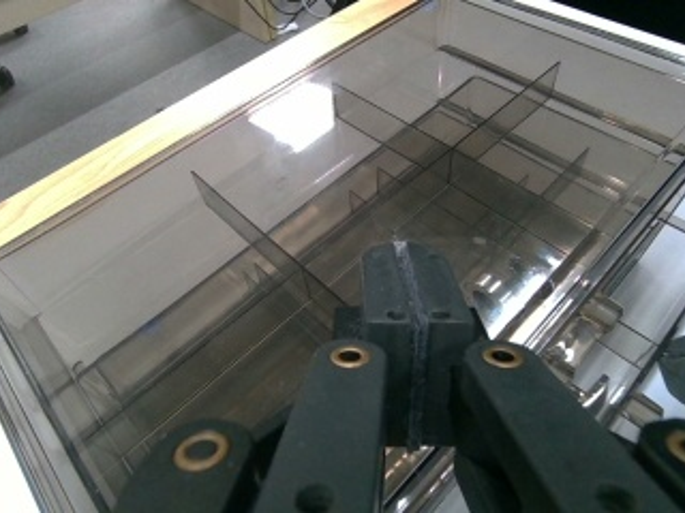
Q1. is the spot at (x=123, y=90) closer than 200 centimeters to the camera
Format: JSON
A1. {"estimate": true}

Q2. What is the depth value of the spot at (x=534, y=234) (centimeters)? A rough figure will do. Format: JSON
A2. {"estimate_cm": 24}

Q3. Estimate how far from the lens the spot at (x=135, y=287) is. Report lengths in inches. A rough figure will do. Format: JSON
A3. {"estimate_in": 7}

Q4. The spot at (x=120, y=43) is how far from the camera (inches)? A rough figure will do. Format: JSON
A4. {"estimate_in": 62}

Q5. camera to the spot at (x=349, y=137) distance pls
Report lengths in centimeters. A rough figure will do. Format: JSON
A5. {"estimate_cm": 22}

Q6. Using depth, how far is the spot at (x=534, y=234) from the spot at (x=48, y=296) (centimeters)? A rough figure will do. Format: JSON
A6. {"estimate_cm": 22}

